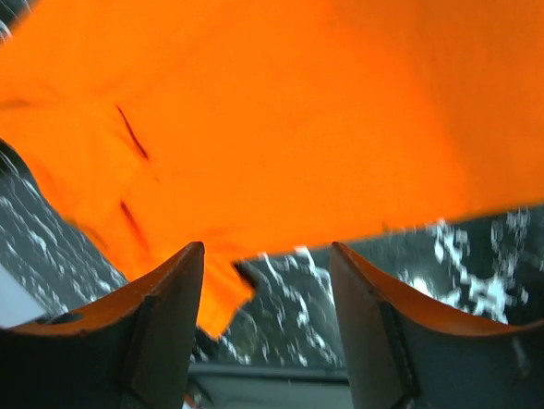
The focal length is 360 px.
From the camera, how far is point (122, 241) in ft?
1.538

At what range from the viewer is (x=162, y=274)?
0.107 m

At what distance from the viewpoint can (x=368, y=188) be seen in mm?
286

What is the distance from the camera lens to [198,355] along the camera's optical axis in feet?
1.930

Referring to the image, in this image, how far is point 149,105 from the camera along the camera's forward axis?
32.9 centimetres

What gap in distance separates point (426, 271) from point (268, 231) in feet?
0.485

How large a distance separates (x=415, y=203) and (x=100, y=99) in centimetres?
30.1

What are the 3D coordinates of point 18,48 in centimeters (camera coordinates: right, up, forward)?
(-25.4, 15.5, 35.4)

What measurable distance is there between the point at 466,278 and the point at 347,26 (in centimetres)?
21.6

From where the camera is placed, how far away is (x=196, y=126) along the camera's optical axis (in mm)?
321

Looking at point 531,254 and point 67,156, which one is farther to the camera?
point 67,156

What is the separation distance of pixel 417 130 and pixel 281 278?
215 mm

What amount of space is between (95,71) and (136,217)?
17.5 cm

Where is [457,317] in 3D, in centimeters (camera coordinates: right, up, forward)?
(3.7, -2.3, 7.2)

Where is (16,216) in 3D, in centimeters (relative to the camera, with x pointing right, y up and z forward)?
(-42.5, -1.9, 59.1)

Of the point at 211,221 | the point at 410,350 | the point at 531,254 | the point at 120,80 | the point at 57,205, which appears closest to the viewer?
the point at 410,350

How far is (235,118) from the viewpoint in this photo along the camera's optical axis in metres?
0.300

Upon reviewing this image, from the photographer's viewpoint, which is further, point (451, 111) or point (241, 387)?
point (241, 387)

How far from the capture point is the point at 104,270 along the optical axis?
0.561 metres

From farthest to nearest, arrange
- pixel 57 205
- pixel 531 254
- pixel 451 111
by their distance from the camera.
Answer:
pixel 57 205 → pixel 531 254 → pixel 451 111

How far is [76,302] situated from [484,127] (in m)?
0.726

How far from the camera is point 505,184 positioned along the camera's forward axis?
24.1 cm
